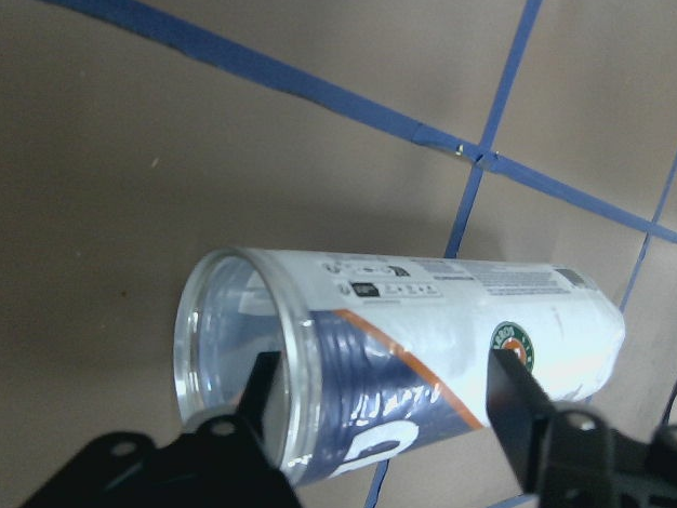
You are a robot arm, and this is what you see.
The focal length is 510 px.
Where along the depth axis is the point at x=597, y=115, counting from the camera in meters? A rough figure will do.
Approximately 0.32 m.
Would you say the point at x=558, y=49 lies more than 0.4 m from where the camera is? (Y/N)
N.
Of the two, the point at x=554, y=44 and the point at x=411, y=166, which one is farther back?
The point at x=554, y=44.
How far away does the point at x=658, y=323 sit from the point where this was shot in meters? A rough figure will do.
Approximately 0.48 m.
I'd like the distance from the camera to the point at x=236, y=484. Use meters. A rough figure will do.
Approximately 0.09 m.
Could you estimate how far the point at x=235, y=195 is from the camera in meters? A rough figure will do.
Approximately 0.19 m.
